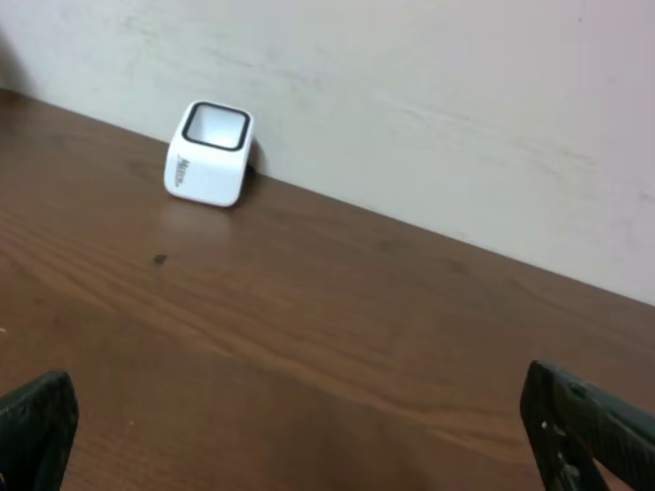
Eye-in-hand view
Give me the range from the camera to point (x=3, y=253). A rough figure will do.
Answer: 34 cm.
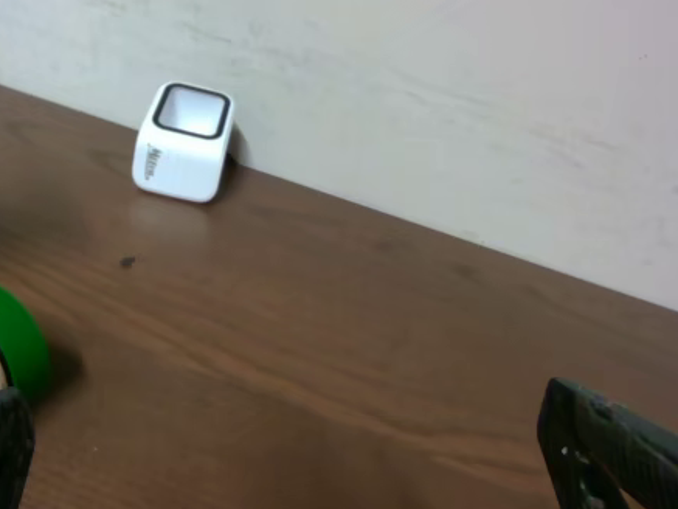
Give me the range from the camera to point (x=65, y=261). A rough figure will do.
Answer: 36 cm.
